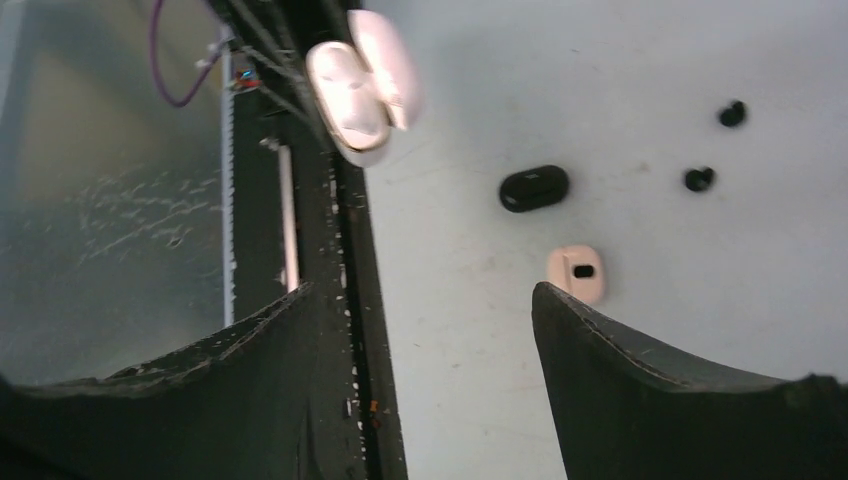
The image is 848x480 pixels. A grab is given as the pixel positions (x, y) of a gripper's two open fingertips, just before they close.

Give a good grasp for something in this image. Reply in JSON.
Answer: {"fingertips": [[524, 167], [542, 221]]}

